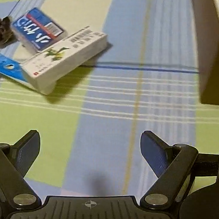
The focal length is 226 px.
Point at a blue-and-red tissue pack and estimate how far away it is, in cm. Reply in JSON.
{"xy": [38, 29], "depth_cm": 31.9}
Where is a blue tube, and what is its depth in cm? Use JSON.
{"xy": [7, 68], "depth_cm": 33.8}
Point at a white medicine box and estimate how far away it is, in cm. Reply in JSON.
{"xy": [67, 56], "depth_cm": 28.8}
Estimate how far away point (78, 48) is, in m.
0.299
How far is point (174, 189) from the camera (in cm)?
6.2
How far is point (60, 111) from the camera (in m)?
0.295
